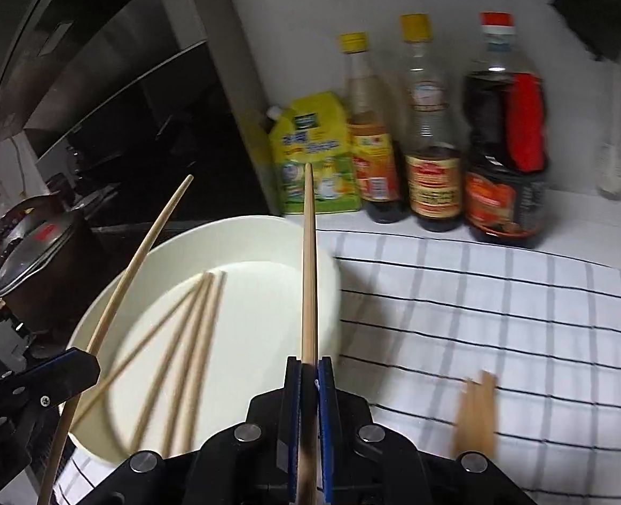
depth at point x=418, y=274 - 32.8 cm
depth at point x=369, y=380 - 25.5 cm
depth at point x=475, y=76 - 26.2 cm
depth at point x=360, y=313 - 31.9 cm
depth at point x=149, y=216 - 66.5 cm
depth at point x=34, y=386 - 9.7 cm
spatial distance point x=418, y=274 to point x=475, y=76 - 21.7 cm
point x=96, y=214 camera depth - 78.1 cm
